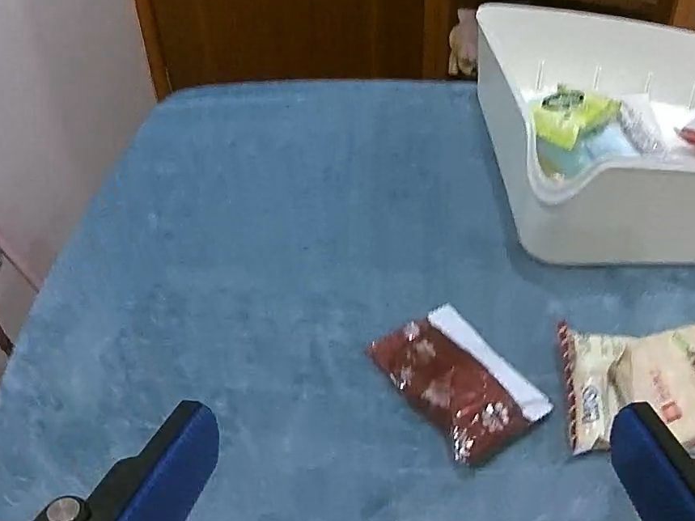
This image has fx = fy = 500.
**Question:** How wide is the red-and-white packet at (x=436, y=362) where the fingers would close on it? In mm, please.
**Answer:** 46 millimetres

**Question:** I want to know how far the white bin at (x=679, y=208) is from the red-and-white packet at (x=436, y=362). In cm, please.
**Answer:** 16.0 centimetres

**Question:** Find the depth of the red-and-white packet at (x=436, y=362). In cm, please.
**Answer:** 23.4 centimetres

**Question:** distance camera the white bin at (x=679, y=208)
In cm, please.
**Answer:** 24.9 centimetres

